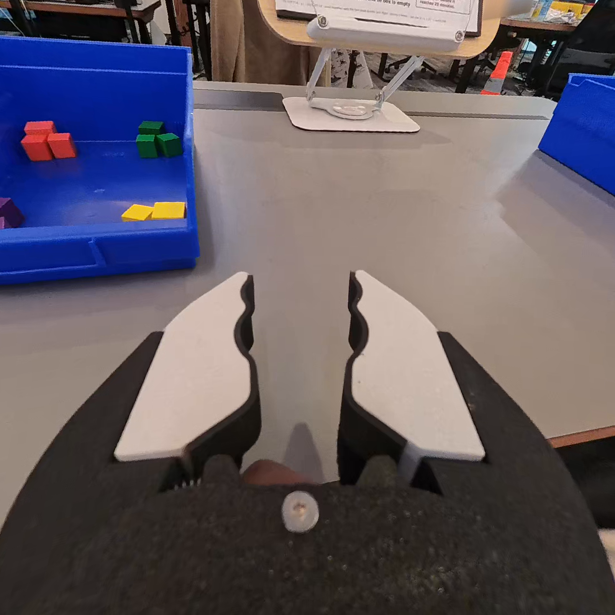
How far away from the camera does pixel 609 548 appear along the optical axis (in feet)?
0.78

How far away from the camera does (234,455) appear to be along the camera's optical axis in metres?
0.07

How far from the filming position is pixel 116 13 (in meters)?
1.60

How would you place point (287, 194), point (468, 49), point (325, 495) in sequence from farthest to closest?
point (468, 49), point (287, 194), point (325, 495)

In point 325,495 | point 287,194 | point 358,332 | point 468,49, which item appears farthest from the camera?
point 468,49

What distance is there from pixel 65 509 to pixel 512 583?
7.0 cm

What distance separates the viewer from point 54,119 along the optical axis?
361mm

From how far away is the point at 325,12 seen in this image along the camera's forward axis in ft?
1.23

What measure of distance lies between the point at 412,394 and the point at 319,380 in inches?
4.95

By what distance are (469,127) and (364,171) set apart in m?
0.32

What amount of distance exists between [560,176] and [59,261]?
60.8 cm

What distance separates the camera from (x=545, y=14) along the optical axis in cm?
204.1

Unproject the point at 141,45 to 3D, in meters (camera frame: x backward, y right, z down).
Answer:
(-0.336, -0.187, -0.295)

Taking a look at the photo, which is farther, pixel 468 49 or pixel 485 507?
pixel 468 49

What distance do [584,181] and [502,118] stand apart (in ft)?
0.88

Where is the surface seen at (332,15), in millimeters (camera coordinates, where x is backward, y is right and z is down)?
(-375, 32, -368)

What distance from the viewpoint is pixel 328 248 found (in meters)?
0.29

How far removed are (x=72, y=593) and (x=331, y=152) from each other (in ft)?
1.57

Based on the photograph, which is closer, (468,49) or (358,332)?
(358,332)

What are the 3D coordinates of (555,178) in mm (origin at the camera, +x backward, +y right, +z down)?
(-439, 355, -186)

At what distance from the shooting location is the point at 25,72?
0.33 m

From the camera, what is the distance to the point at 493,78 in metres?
1.57
